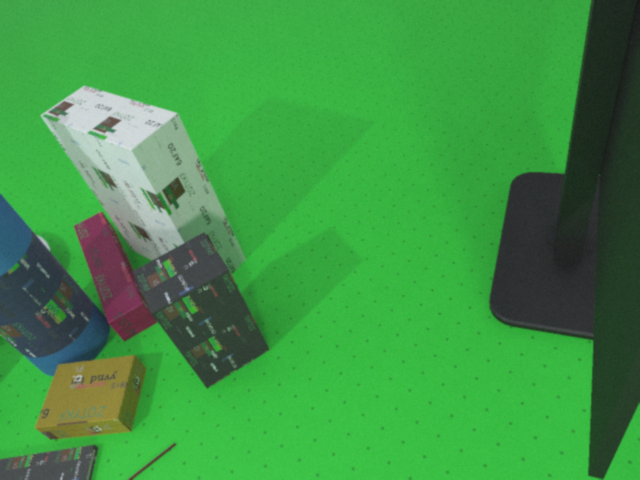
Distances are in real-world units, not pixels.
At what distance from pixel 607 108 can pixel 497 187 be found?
0.242 metres

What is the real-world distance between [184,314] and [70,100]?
0.906 feet

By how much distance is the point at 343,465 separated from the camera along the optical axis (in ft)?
1.514

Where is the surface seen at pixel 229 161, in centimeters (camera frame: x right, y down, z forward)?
(-13.5, -11.7, 80.1)

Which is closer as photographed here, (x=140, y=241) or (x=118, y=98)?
(x=118, y=98)

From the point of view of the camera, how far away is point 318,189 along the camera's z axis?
0.715 m

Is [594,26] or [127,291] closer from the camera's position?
[594,26]

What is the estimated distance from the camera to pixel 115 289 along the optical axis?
0.610m

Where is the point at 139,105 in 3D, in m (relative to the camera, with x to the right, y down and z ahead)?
(-0.177, -0.132, 0.529)

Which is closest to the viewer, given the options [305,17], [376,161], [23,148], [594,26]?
[594,26]

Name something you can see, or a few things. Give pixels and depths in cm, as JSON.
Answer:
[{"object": "box", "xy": [201, 309], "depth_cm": 47.4}]

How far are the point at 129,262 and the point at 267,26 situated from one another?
0.630 metres

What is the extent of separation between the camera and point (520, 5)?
939 mm

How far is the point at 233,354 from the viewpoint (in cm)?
53.1

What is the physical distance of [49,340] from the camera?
549 mm

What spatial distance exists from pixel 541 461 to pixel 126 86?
0.949 m

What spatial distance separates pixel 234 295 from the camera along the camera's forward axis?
48.5 cm

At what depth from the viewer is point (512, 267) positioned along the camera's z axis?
21.77 inches
